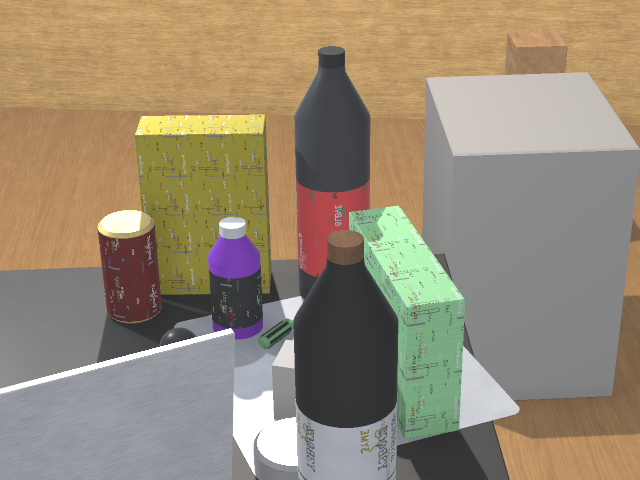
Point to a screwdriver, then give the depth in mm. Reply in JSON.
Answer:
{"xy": [276, 333], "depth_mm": 1427}

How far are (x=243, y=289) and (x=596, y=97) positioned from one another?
1.673 meters

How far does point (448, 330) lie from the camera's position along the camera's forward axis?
1220mm

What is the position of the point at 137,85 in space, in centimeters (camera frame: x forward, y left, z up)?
(448.1, 65.9, 55.8)

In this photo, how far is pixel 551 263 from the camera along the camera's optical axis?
2.740m

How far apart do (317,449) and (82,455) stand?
201 mm

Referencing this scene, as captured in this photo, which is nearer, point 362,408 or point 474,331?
point 362,408

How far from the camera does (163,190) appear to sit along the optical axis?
1.467m

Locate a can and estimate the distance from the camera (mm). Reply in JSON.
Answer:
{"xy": [130, 266], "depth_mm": 1437}

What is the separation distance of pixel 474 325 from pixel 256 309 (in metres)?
1.437

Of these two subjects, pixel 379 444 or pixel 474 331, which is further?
pixel 474 331

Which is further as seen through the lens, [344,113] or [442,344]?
[344,113]

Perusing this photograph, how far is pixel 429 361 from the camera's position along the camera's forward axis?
4.043ft

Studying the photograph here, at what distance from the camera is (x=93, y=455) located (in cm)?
106.5

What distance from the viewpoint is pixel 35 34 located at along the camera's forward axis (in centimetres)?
443.0

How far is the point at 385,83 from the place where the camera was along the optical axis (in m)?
4.372

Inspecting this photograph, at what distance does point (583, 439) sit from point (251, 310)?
1.552 meters

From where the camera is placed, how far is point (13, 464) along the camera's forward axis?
1030 mm

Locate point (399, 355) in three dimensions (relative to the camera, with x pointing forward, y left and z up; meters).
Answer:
(1.248, -0.080, -0.116)
